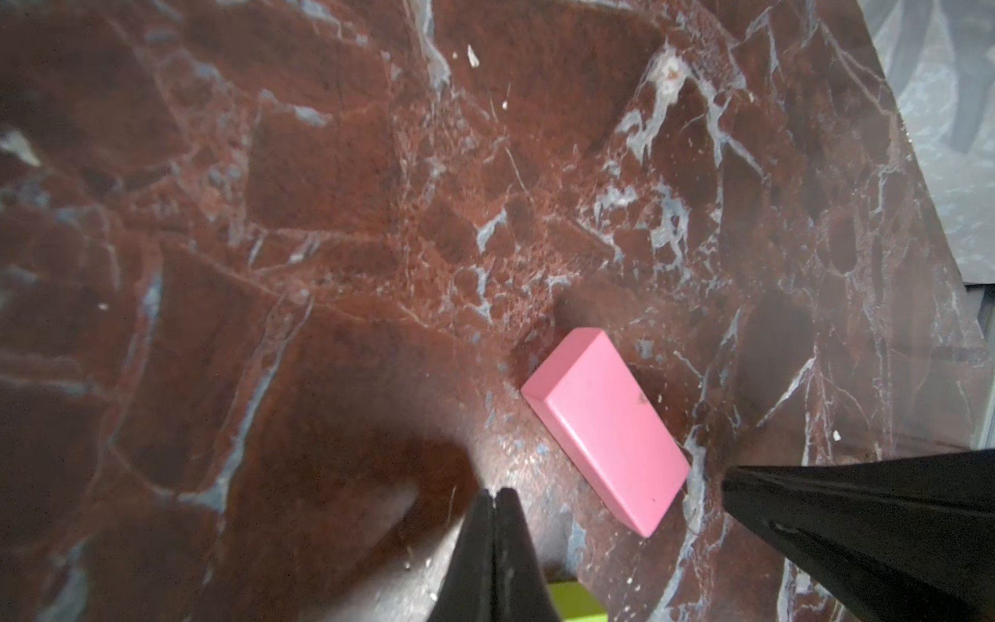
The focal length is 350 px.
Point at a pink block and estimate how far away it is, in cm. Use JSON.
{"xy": [582, 392], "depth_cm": 10.3}
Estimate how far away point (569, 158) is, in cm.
12.1
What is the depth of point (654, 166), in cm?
13.8
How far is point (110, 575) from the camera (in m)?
0.071
